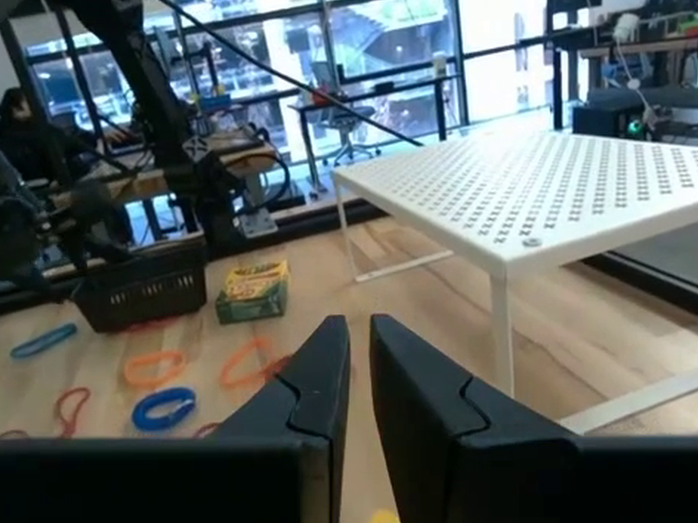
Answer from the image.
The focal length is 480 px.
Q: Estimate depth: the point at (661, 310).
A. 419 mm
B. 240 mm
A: A
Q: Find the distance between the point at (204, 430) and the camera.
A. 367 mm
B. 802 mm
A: A
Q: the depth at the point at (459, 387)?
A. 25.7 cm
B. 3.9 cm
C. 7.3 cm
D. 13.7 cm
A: C
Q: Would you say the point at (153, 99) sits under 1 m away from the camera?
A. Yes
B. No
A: A
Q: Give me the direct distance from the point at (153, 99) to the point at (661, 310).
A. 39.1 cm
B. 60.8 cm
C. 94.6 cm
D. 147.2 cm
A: B
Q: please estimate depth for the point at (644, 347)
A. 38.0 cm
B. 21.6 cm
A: A
